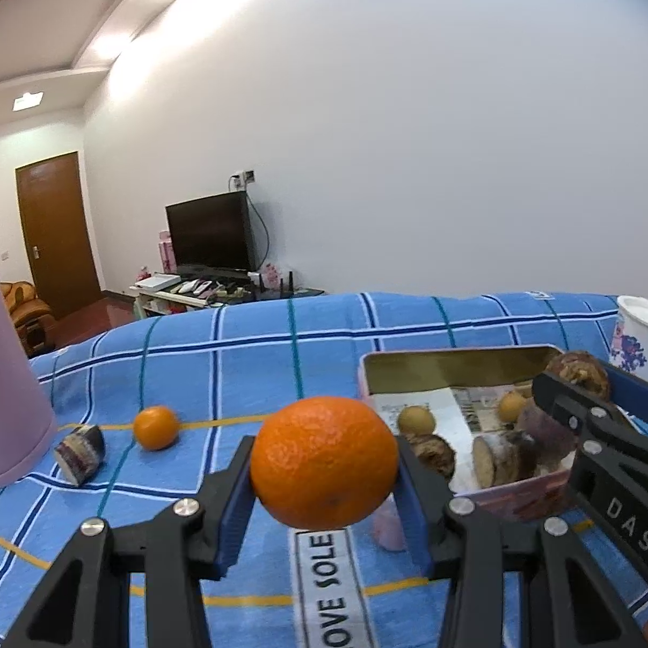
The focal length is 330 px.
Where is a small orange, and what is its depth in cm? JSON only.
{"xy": [322, 458], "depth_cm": 8.8}
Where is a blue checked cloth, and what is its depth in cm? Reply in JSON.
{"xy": [233, 363], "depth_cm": 30.7}
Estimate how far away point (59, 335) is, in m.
2.73
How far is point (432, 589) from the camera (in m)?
0.14
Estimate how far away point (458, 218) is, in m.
1.13
